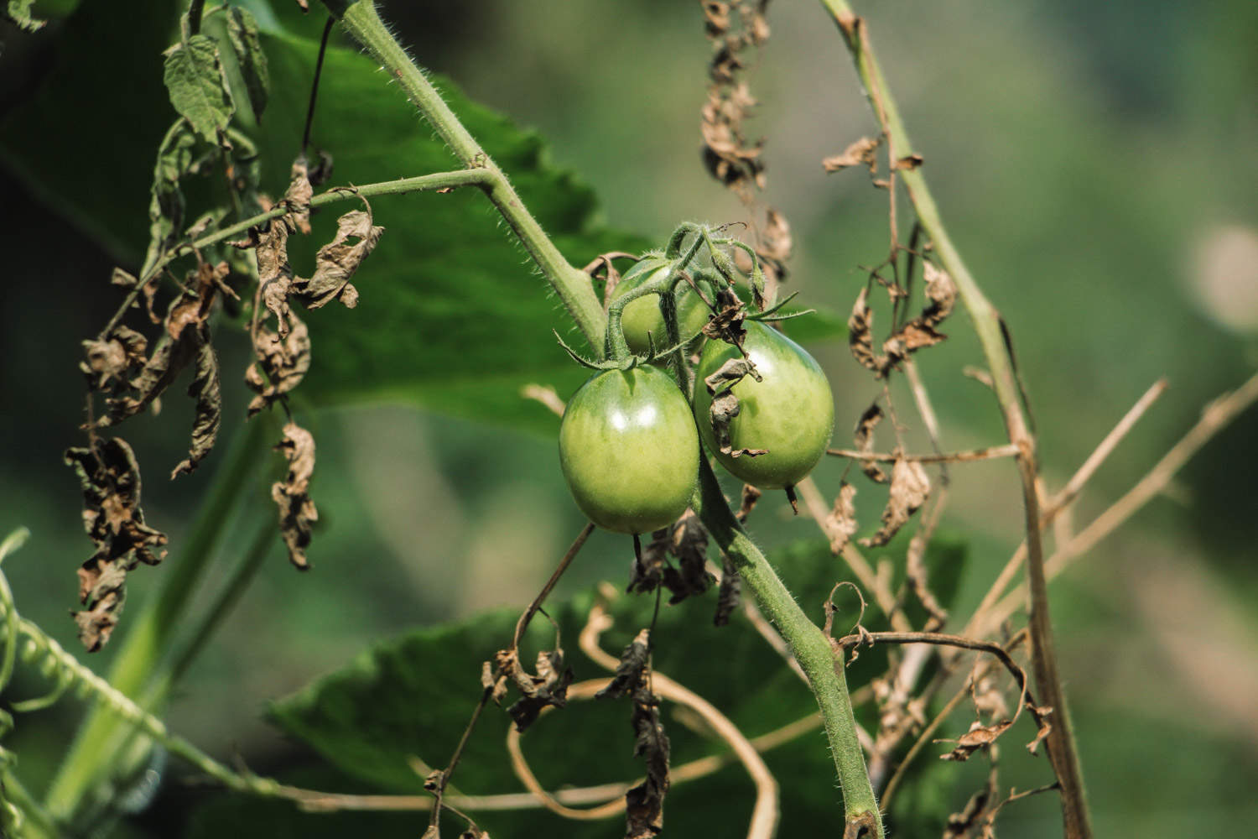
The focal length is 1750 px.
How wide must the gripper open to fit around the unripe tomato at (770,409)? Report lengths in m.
roughly 0.032 m
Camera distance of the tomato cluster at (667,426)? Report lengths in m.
roughly 0.399 m
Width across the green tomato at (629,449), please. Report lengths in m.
roughly 0.037 m
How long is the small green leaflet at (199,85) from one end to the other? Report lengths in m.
roughly 0.026 m
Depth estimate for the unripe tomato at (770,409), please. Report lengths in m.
roughly 0.413 m
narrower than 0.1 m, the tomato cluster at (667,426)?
yes
